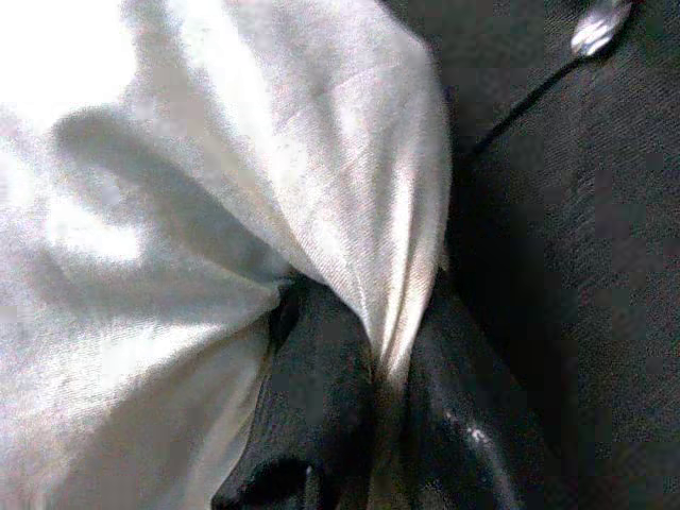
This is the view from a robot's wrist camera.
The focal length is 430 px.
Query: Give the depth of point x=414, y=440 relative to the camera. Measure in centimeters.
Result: I'd estimate 6.3 cm.
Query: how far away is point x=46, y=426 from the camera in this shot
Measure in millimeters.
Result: Approximately 74 mm.
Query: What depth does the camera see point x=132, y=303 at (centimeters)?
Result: Somewhere near 7.8 cm.
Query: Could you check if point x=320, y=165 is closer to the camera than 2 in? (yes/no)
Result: No
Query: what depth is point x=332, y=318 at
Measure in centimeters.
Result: 6.8 cm from the camera.
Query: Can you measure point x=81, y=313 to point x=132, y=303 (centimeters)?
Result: Approximately 0.9 cm.
